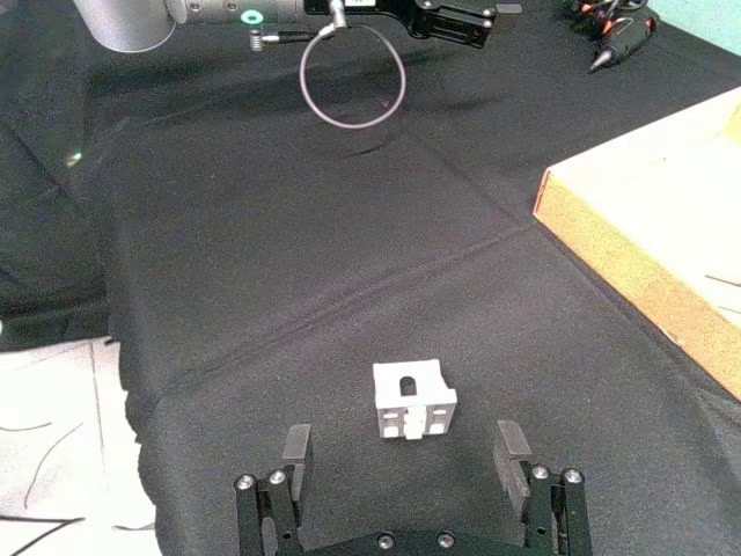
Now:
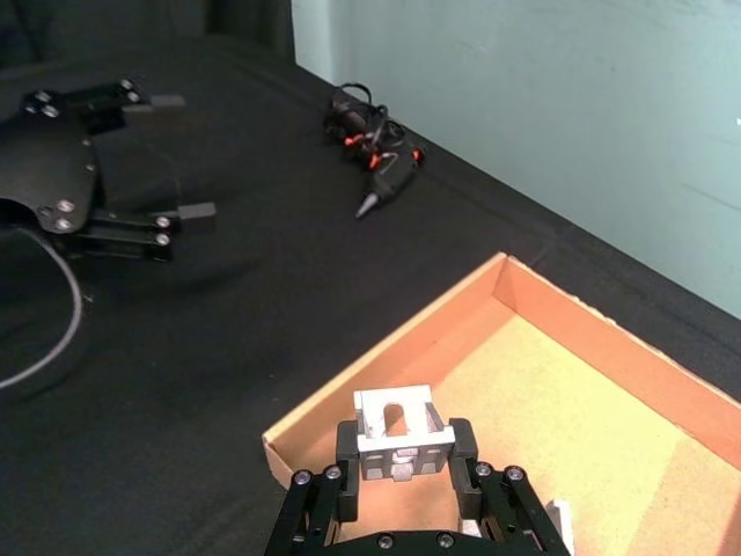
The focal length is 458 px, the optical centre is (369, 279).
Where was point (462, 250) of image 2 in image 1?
[689, 102]
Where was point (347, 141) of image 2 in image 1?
[585, 8]
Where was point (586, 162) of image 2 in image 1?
out of view
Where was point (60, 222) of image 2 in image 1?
[426, 3]
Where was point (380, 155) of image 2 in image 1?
[615, 21]
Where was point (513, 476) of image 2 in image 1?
on the gripper
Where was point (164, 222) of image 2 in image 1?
[488, 14]
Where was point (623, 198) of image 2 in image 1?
out of view
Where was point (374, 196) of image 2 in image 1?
[608, 53]
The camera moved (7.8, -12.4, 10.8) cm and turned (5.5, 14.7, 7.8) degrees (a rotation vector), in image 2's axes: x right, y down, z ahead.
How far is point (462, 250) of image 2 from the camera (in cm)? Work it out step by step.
Match in image 1: (689, 102)
Lens distortion: small
Without the rotation = (689, 102) rotated by (-5.5, -14.7, -7.8) degrees = (512, 141)
Parallax in y = 141 - 250 = -109 px
Pixels from centre = 141 - 279 = -138 px
Depth = (focal length · move down - pixels from centre · move ahead) / parallax = (458 · (-12.4) - (-138) · 10.8) / (-109) = (-5679.2 - (-1490.4)) / (-109) = -4188.8 / (-109) = 38.4 cm
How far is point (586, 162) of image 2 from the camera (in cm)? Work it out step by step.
Match in image 1: out of view, so can't triangulate
Depth by eye ≈ 65.8 cm
